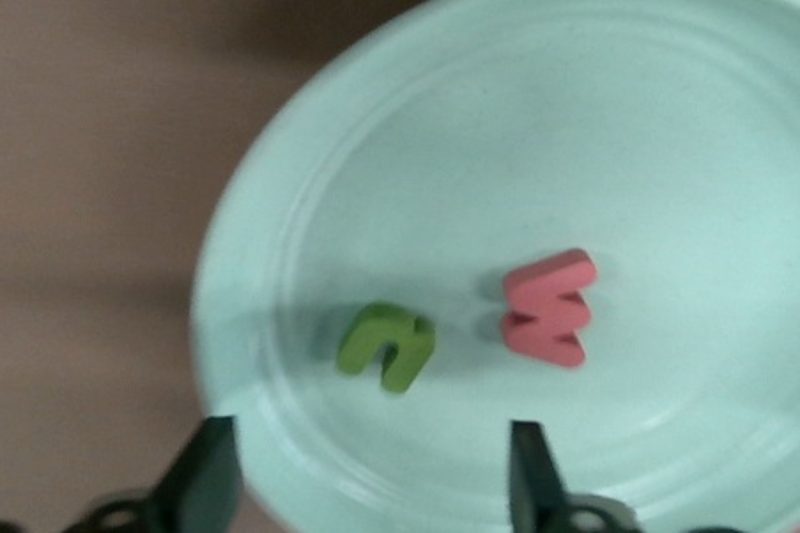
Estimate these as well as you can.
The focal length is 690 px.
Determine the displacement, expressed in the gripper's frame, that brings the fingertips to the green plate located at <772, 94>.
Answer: 9.9cm right, 8.5cm up and 1.6cm forward
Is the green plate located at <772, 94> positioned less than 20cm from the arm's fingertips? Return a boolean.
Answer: true
